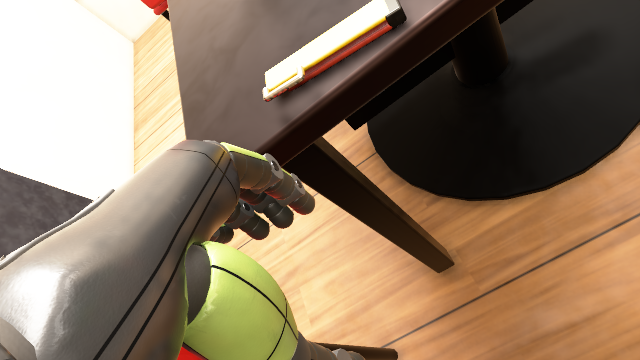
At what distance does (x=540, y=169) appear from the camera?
0.848m

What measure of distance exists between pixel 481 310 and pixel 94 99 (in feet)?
7.375

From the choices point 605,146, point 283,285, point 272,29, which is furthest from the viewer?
point 283,285

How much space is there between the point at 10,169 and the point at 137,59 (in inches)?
59.60

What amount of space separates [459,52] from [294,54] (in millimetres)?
719

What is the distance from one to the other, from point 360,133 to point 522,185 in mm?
533

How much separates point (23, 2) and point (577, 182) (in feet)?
9.270

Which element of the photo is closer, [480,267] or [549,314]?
[549,314]

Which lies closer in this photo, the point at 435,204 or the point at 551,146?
the point at 551,146

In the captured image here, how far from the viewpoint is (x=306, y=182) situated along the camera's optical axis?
447mm

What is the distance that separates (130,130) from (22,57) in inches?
23.83

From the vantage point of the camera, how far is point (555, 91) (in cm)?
88.4

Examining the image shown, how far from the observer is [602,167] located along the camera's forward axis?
0.803 m

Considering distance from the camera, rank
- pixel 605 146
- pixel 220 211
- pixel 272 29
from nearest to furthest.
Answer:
pixel 220 211, pixel 272 29, pixel 605 146

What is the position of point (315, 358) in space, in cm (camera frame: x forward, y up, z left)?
(12.5, -6.2, 0.2)

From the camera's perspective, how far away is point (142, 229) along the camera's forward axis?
0.084 m

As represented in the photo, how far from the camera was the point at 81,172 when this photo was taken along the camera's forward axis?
67.11 inches

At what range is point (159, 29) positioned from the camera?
104.93 inches

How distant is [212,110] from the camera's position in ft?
1.224

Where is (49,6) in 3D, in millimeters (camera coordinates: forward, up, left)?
(2246, 1094, 1705)

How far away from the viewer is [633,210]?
2.440ft

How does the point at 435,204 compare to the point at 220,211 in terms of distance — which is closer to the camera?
the point at 220,211

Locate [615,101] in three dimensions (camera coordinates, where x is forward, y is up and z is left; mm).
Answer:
(817, 180, -677)
